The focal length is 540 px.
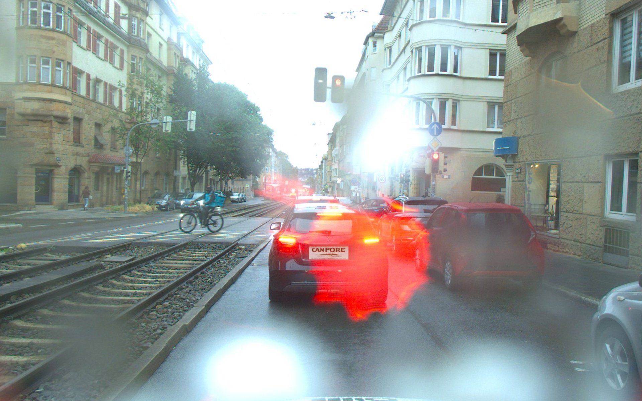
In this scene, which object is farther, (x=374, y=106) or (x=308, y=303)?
(x=374, y=106)

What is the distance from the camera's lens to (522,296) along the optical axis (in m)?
8.86

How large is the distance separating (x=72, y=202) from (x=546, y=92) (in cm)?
3249

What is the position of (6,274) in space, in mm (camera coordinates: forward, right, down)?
(10726, -6351, 1460)

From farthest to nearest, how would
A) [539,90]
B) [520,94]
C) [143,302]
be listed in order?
[520,94] → [539,90] → [143,302]

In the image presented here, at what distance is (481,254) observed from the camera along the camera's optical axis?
356 inches

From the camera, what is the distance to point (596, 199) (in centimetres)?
1314

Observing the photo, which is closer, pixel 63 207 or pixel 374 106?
pixel 63 207

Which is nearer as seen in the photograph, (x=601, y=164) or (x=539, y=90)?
(x=601, y=164)

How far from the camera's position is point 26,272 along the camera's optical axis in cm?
998

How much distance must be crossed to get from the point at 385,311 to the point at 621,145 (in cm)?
784

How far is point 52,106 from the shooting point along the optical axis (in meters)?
33.6

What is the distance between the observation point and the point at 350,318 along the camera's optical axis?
7.52m

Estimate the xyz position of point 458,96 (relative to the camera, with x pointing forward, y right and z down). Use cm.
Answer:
(3424, 841, -608)

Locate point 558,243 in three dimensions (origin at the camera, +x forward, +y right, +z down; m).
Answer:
(15.03, 6.46, 1.23)

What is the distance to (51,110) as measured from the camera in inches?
1320

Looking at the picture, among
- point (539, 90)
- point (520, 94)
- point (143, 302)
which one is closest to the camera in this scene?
point (143, 302)

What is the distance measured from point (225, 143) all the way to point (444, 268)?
156 ft

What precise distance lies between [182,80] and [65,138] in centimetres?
2186

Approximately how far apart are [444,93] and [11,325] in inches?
1201

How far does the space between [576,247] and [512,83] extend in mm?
6924

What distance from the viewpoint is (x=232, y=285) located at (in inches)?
368

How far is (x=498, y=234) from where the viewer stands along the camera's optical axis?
29.8 feet
